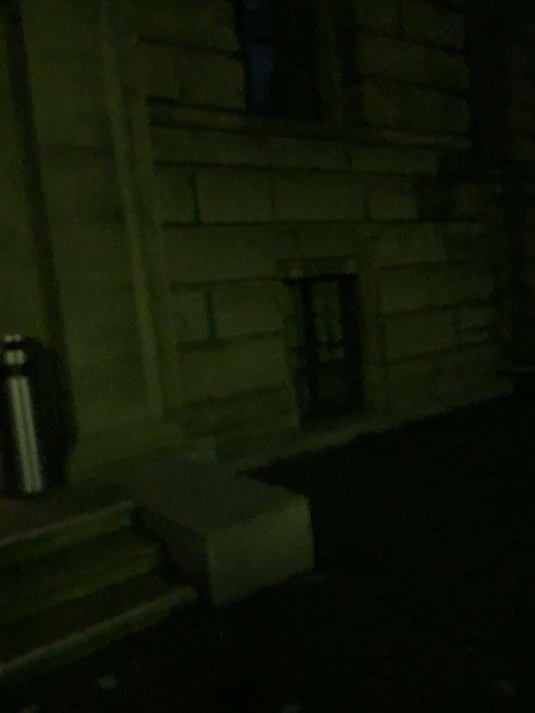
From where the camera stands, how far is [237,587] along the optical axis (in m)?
3.12

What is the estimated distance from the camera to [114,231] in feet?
14.6

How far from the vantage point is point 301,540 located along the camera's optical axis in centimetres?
338

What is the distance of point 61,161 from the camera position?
4215mm

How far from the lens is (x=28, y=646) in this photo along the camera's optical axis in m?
2.73

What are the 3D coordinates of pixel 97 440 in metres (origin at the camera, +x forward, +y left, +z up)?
(4.32, 1.21, -0.65)

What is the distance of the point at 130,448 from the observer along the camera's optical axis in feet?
14.8

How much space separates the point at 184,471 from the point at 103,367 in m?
0.99

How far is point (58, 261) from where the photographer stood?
4.21 metres

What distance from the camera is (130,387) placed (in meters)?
4.60

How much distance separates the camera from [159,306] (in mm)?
4984

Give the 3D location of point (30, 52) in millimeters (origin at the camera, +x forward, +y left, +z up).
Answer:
(4137, 1611, 2023)

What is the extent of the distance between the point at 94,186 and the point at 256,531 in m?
2.69

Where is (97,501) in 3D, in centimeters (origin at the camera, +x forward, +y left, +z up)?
(365, 102, -92)
